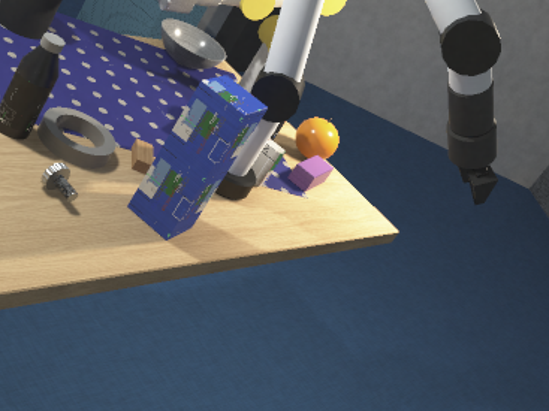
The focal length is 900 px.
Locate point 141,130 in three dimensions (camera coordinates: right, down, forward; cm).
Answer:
(-21.4, -12.0, 143.6)

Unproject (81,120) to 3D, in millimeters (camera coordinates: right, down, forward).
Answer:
(-285, -126, 1313)

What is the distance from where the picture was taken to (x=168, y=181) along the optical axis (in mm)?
1198

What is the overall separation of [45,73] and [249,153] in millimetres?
355

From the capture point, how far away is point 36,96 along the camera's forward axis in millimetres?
1185

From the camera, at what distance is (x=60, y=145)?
1233 mm

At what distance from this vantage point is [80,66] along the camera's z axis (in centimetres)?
150.0

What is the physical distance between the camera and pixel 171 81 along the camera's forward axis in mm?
1655

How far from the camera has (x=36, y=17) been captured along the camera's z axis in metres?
1.460

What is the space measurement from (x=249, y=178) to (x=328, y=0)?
0.391 metres

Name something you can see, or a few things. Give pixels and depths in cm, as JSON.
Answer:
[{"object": "block", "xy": [310, 172], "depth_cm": 157.5}, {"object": "bowl", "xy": [192, 42], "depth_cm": 181.5}]

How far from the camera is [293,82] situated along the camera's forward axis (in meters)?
1.322

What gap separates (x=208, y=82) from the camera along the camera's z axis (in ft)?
3.766

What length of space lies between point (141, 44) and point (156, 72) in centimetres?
10.3

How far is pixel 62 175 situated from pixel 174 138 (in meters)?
0.154
